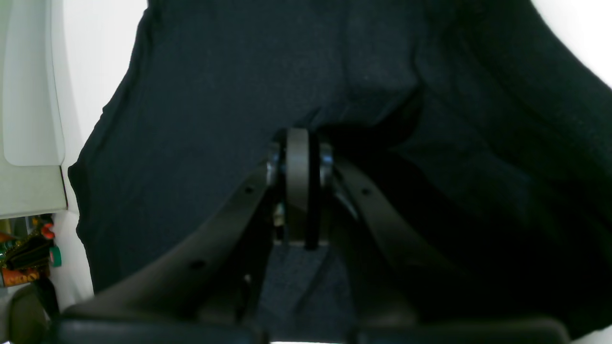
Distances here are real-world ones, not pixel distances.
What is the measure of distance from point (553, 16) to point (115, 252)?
544 millimetres

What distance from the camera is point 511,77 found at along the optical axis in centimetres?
11.2

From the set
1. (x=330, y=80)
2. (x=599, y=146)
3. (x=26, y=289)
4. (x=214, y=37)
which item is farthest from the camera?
(x=26, y=289)

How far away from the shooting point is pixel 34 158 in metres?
0.542

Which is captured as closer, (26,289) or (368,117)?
(368,117)

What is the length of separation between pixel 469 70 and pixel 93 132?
548 millimetres

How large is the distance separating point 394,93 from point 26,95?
2.519ft

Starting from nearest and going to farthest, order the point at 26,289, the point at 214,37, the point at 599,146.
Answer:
1. the point at 599,146
2. the point at 214,37
3. the point at 26,289

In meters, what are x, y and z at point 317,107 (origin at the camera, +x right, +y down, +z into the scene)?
(0.007, -0.043, 0.173)

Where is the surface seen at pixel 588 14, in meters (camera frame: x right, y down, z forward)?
(0.109, -0.061, 0.098)

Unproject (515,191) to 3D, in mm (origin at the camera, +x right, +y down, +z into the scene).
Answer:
(92, 8, 115)

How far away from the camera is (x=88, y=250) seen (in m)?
0.494

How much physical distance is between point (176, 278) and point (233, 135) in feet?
0.607

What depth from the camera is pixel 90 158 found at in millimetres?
464

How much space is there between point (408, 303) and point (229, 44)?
0.234 metres

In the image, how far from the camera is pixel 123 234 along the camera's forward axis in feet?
1.282

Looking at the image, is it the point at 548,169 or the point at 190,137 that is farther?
the point at 190,137

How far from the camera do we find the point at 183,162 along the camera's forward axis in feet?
0.911

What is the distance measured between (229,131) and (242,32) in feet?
0.266

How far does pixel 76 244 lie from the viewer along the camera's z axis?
566mm

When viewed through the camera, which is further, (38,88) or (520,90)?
(38,88)

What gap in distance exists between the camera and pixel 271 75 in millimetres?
196

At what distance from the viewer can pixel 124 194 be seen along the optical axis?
0.379 metres
